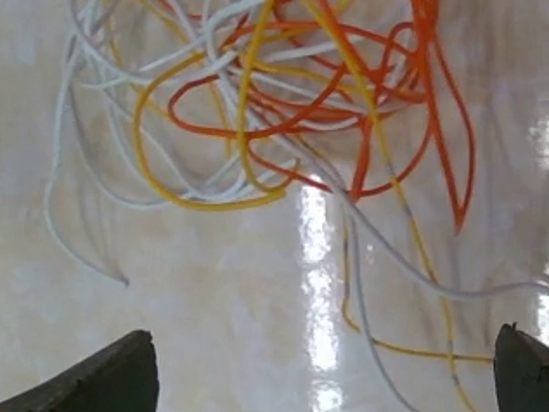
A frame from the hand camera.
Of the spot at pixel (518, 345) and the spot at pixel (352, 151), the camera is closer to the spot at pixel (518, 345).
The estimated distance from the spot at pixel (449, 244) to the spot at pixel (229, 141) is 9 centimetres.
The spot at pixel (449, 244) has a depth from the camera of 22 centimetres.
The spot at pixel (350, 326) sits 24 centimetres from the camera.
